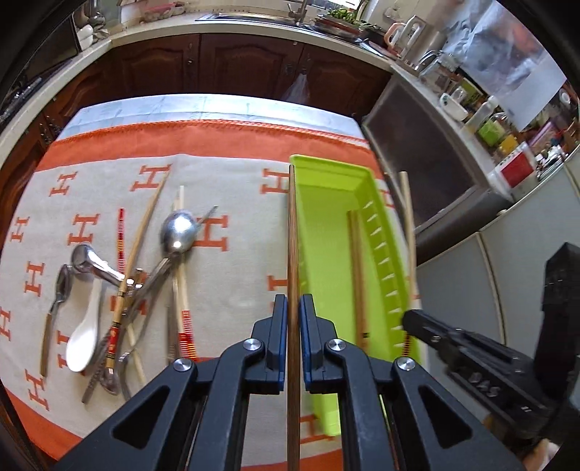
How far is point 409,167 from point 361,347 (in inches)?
25.86

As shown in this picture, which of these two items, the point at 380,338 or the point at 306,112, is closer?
the point at 380,338

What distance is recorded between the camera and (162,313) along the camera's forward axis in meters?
0.185

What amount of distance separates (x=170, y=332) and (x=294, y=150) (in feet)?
0.983

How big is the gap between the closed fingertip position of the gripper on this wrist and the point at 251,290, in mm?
97

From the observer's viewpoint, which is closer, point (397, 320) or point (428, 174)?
point (397, 320)

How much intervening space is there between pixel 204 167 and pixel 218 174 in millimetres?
23

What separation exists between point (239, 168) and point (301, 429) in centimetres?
31.9

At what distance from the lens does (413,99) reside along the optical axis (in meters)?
0.557

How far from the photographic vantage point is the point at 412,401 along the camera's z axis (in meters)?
0.045

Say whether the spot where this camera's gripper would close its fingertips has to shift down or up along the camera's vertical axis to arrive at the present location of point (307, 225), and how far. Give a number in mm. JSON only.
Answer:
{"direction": "up", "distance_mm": 59}

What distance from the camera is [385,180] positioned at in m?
0.737

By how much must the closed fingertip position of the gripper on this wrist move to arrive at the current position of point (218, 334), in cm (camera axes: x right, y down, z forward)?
(-6.7, 5.0, 6.2)

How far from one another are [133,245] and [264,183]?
0.586 ft

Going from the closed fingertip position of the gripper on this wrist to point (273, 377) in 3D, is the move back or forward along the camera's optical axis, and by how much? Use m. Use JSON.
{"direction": "back", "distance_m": 0.063}

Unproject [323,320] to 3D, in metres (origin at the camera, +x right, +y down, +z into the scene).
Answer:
(0.016, 0.034, 0.098)

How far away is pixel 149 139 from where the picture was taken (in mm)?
266

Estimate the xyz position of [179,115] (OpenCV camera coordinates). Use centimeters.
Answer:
(-19.2, -23.1, 30.9)

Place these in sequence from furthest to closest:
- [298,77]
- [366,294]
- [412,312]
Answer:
[298,77] → [366,294] → [412,312]

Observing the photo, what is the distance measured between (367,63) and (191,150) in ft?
2.615

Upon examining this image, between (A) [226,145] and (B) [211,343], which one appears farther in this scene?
(A) [226,145]

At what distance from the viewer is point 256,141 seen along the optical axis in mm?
313

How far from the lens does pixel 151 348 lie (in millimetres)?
167

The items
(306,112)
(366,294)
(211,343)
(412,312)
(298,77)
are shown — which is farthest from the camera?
(298,77)

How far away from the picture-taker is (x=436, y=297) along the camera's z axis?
55.1 cm

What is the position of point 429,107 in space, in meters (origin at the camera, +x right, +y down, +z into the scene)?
(0.437, -0.432, 0.494)

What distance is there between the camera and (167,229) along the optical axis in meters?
0.205
